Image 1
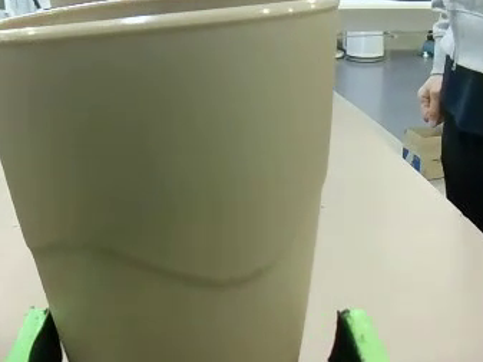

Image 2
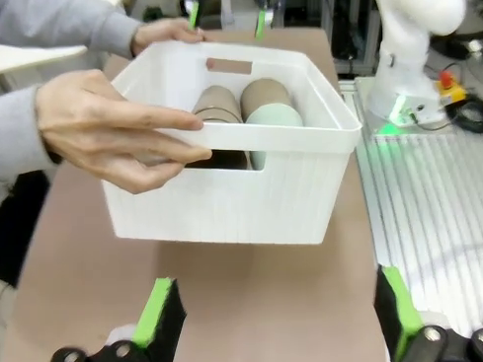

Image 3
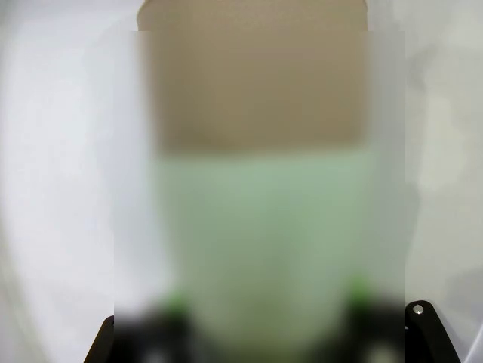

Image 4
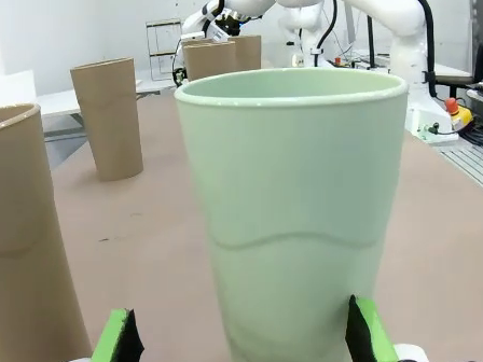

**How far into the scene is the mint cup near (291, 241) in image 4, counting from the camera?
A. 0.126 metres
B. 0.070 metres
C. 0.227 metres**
A. 0.126 metres

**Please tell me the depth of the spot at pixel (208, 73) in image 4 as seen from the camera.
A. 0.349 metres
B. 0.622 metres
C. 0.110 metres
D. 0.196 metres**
B. 0.622 metres

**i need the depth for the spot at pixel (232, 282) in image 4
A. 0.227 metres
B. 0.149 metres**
B. 0.149 metres

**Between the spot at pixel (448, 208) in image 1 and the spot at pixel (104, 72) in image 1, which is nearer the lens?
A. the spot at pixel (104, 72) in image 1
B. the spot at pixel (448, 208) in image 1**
A. the spot at pixel (104, 72) in image 1

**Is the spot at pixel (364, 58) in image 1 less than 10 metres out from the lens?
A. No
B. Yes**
B. Yes

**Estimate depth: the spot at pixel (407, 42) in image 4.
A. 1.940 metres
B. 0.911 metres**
B. 0.911 metres

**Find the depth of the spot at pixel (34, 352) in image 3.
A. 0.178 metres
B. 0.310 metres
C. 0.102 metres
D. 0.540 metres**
A. 0.178 metres

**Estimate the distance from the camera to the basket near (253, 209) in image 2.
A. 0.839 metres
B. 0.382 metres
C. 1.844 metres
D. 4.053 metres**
B. 0.382 metres

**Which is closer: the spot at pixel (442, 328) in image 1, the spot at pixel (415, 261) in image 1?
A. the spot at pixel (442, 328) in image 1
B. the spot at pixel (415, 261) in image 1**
A. the spot at pixel (442, 328) in image 1

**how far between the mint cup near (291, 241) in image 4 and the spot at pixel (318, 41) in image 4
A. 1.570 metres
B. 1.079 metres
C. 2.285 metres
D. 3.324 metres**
C. 2.285 metres

